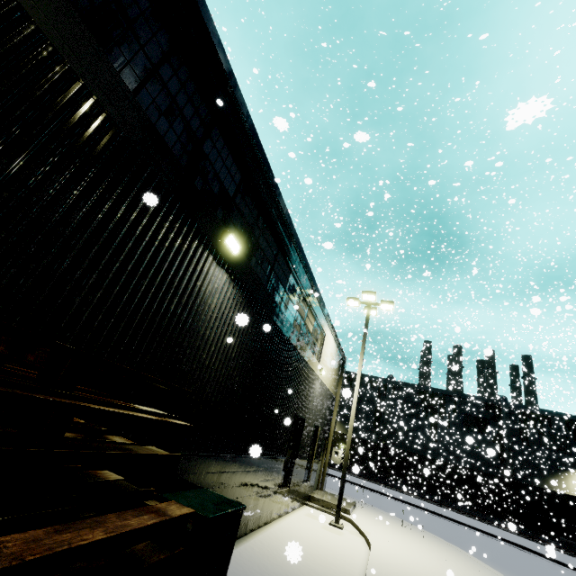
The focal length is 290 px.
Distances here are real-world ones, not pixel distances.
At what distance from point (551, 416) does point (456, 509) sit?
25970mm

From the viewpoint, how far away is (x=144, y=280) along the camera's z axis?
4.02 m

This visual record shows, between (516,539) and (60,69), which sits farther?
(516,539)

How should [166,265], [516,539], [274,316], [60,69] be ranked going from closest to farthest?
[60,69] → [166,265] → [274,316] → [516,539]

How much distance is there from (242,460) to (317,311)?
660 cm

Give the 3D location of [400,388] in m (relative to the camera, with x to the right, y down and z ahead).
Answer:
(20.15, 18.04, 51.78)

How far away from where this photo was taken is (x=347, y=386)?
5447cm

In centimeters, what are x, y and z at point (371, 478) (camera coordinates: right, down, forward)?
(1094, 2501, 3784)

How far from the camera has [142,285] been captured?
4000 mm

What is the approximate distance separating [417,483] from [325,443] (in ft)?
128

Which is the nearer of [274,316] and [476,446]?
[274,316]

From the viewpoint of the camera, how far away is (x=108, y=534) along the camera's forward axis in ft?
4.01

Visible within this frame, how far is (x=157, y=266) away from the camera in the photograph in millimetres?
4203

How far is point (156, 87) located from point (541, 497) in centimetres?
4435

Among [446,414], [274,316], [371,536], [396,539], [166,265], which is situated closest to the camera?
[166,265]

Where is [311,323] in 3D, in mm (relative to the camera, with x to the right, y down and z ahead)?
(1022, 1523, 12336)

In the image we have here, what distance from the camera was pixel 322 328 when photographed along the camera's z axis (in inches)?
539

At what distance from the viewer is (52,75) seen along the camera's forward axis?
281 cm

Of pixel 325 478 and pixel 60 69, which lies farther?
pixel 325 478

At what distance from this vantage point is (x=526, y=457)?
1671 inches

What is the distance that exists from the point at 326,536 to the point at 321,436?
5.77m

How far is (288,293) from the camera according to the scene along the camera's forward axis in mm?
9516

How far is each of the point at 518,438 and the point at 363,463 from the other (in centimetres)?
2364
